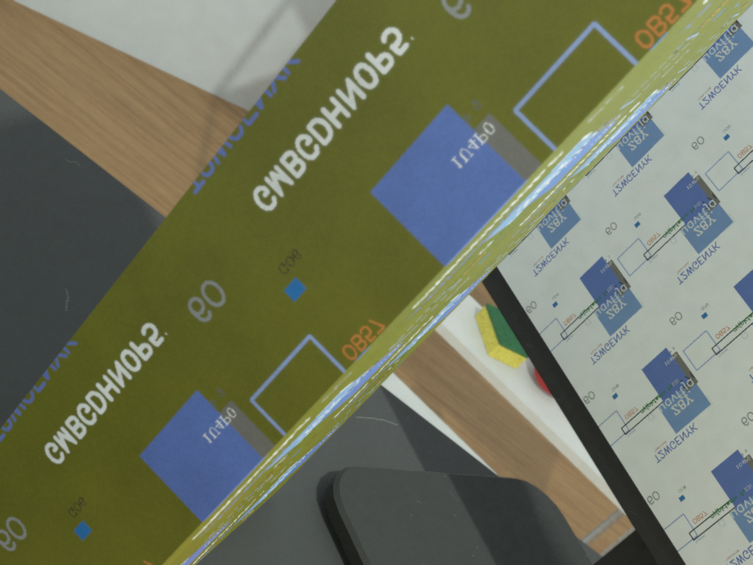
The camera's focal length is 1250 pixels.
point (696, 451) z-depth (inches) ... 20.4
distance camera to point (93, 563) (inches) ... 12.5
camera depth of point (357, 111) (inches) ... 10.3
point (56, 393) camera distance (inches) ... 12.2
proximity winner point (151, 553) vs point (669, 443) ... point (151, 553)
